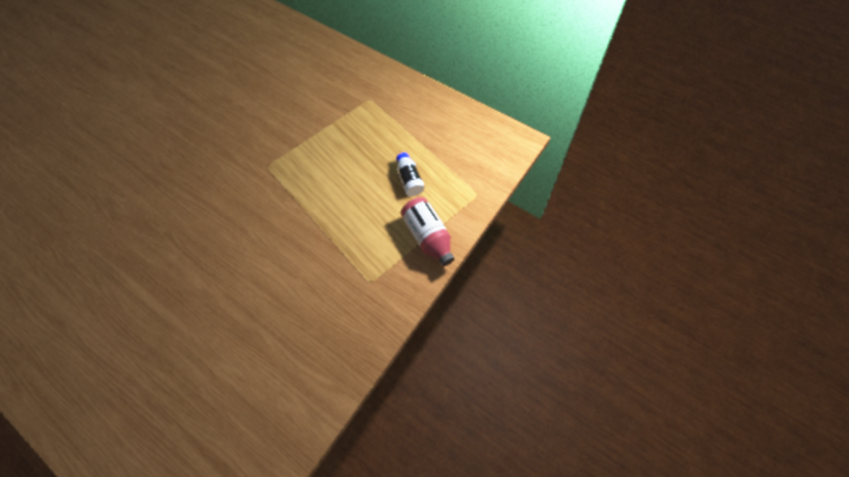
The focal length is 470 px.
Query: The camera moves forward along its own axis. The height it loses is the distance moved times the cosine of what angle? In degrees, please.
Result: 26
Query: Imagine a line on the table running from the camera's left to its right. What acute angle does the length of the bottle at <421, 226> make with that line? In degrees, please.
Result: 61
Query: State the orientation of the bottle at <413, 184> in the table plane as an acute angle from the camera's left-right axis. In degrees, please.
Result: 71
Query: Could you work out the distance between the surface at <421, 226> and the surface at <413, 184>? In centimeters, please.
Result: 11.8
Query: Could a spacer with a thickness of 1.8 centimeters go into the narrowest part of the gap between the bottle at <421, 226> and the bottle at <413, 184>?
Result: yep
